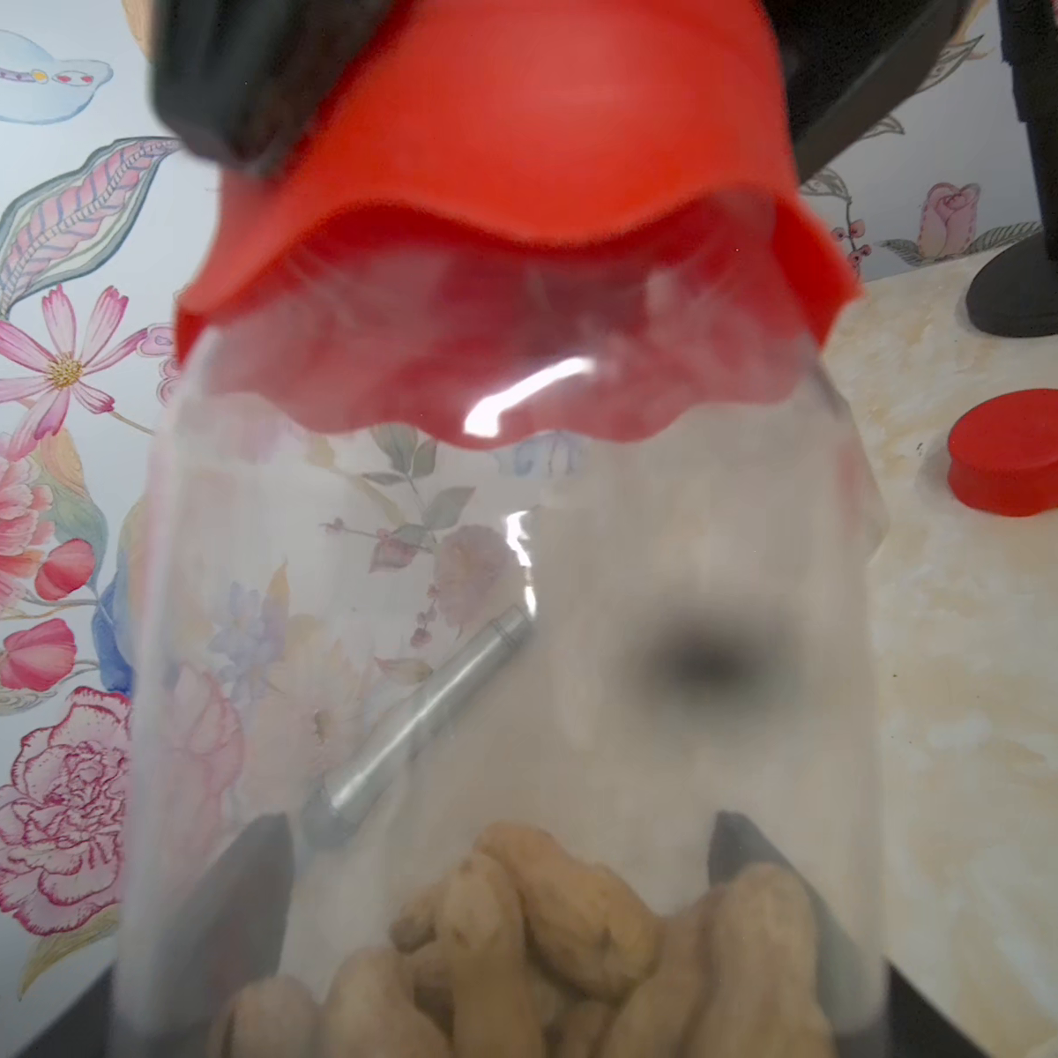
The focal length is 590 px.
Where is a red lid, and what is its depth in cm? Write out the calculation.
Position in the image: (1032, 450)
Edge pixels: (1014, 392), (1044, 511)
Apparent span = √((1044 - 1014)² + (511 - 392)²) = 123 px
Real span ≈ 6.9 cm
Depth = focal length · real span / apparent span = 590 · 6.9 / 123 = 33.1 cm
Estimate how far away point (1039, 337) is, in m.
0.40
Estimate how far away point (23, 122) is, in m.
0.37
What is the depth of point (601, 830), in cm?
20.6
